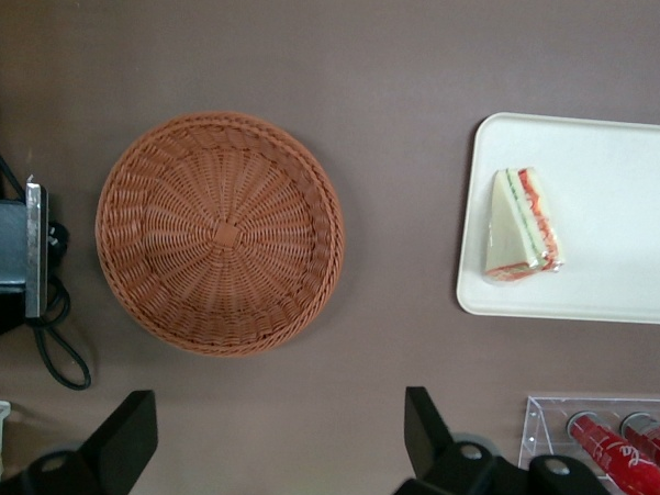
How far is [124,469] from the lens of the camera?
12.0cm

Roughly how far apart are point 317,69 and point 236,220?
0.213 metres

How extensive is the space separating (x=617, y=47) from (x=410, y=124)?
27.6 cm

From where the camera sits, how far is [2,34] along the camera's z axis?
51.7cm

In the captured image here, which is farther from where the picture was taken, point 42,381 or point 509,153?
point 42,381

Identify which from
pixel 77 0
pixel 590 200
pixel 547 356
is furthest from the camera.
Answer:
pixel 547 356

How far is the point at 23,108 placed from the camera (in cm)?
53.1

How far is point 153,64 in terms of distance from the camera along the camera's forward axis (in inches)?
20.64

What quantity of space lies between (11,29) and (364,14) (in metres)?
0.421

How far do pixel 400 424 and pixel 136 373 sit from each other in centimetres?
38.2

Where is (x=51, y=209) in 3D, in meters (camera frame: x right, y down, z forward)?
(-0.360, -0.050, 0.554)

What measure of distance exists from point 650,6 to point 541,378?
501 millimetres

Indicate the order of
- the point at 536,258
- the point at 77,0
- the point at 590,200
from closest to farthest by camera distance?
the point at 536,258, the point at 77,0, the point at 590,200

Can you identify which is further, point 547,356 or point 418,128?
point 547,356

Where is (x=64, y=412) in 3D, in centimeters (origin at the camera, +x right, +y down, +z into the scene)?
(-37.7, 23.4, 60.4)

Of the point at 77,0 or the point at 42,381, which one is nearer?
the point at 77,0

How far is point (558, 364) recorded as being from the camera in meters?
0.603

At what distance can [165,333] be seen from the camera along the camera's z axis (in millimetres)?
529

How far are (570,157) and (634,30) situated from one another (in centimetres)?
16.8

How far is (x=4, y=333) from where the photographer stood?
52.8 cm

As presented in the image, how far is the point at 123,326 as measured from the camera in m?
0.583

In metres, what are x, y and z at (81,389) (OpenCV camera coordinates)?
(-0.344, 0.197, 0.591)

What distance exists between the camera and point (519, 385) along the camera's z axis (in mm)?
608
